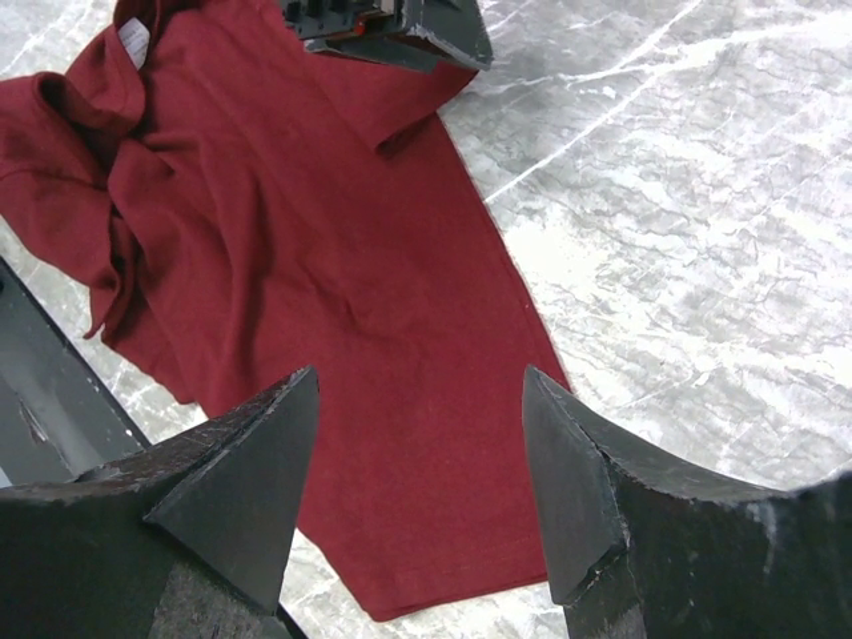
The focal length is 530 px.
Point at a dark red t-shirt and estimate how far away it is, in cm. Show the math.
Location: (264, 209)
Edge pixels: (200, 401), (455, 152)
Size in pixels = sqrt((455 - 200)^2 + (401 - 152)^2) = 356 px
Real size: about 24.7 cm
Depth = focal length * real size / size in pixels = 530 * 24.7 / 356 = 36.8 cm
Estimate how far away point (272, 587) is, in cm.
10.8
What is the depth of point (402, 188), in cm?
34.5
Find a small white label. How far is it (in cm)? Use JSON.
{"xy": [135, 36], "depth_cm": 45.5}
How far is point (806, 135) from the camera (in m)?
0.273
